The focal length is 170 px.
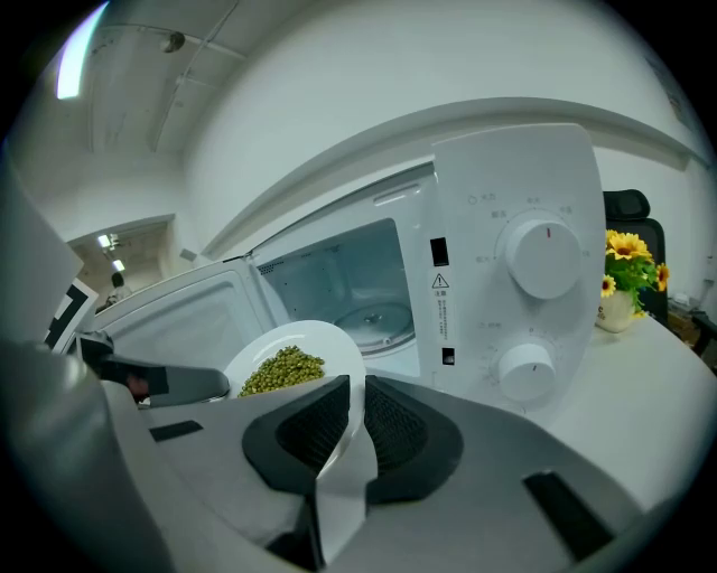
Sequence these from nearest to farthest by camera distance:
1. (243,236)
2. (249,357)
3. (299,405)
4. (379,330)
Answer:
(299,405) → (249,357) → (379,330) → (243,236)

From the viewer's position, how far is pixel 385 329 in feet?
1.011

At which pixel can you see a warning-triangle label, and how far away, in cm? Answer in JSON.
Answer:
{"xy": [441, 296], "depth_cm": 13.6}

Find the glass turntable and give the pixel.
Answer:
[374,317]

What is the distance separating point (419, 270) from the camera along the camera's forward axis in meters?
0.139

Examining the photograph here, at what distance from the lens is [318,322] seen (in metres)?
0.154

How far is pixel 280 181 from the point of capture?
0.915m

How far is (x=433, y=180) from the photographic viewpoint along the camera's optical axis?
0.107 m

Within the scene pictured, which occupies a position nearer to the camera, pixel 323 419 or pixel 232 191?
pixel 323 419

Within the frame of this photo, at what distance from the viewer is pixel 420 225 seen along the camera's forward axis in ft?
0.411

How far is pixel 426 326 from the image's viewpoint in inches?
6.06

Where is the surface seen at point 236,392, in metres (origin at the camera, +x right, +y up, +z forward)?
(-0.116, -0.098, 0.128)

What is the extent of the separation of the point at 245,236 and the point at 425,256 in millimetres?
1769

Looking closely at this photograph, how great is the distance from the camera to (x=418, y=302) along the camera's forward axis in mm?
150

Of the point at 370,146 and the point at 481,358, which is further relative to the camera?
the point at 370,146

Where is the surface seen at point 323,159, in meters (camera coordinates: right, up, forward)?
(-0.198, 0.738, 0.807)

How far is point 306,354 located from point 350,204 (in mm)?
144

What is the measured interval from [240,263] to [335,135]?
33.37 inches

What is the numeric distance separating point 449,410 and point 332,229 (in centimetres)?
17.5
